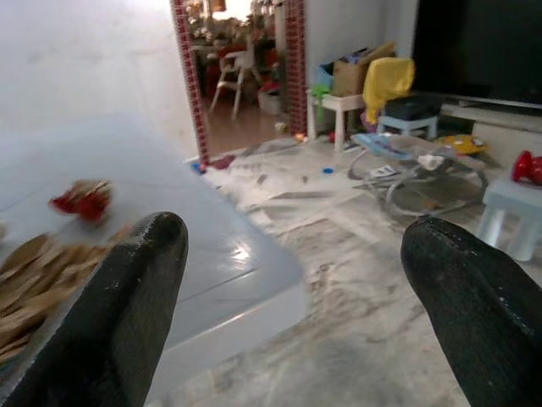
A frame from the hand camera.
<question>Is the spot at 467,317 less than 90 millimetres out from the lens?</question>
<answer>Yes.</answer>
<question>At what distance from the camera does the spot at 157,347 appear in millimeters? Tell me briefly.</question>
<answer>The spot at 157,347 sits about 75 millimetres away.</answer>
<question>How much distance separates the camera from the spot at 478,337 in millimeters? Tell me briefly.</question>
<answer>Somewhere near 68 millimetres.</answer>
